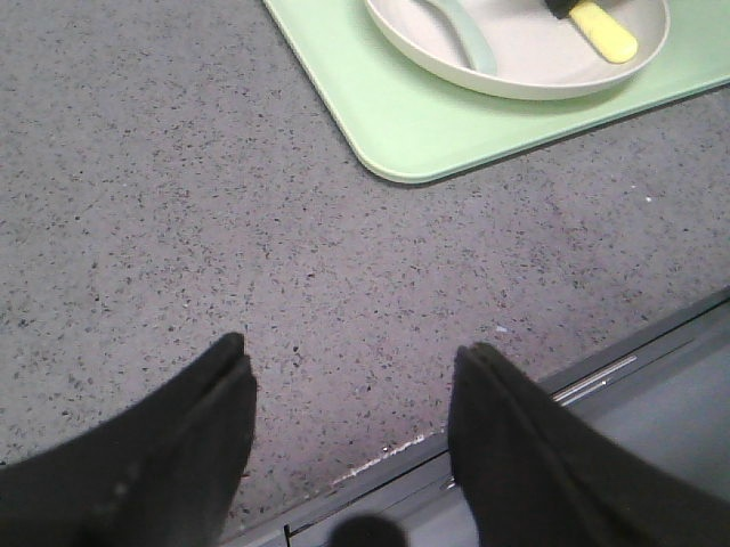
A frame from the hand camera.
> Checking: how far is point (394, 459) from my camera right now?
Looks like 24.3 centimeters.
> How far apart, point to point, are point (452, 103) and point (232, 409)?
30.5 centimeters or so.
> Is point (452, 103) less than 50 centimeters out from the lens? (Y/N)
Y
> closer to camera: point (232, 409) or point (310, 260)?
Point (232, 409).
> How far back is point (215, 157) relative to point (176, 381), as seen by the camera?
Point (215, 157) sits 23.5 centimeters further back.
